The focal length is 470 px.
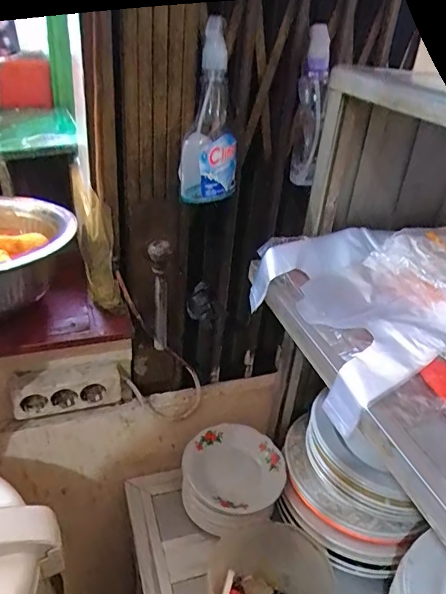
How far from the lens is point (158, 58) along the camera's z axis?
54.6 centimetres

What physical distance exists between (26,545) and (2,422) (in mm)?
263

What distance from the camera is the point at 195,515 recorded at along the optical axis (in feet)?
2.391

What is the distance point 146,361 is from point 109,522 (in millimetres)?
303

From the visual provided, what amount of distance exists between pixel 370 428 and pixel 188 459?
396 mm

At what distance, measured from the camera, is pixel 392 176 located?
64.0 centimetres

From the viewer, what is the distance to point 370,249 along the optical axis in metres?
0.584

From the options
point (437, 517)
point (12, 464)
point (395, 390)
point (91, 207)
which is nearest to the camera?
point (437, 517)

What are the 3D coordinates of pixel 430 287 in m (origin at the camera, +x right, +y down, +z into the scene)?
(0.217, -0.010, 0.498)

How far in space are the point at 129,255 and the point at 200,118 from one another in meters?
0.207

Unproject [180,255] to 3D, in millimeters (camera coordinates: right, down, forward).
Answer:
(-62, -60, 693)

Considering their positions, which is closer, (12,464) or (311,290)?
(311,290)

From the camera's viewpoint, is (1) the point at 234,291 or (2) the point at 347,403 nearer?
(2) the point at 347,403

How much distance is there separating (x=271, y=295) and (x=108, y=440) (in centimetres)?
40.5

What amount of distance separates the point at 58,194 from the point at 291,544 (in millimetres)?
677

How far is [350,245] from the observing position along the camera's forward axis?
1.928 ft

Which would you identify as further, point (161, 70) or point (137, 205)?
point (137, 205)

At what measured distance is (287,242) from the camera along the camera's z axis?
59.0 centimetres

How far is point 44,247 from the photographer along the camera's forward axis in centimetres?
57.5

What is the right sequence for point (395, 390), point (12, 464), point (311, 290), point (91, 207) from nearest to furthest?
point (395, 390)
point (311, 290)
point (91, 207)
point (12, 464)

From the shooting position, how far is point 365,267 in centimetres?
55.5

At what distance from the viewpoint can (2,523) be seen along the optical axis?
503 millimetres

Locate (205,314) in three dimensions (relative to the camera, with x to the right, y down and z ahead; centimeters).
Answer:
(-2.8, 2.9, 76.7)
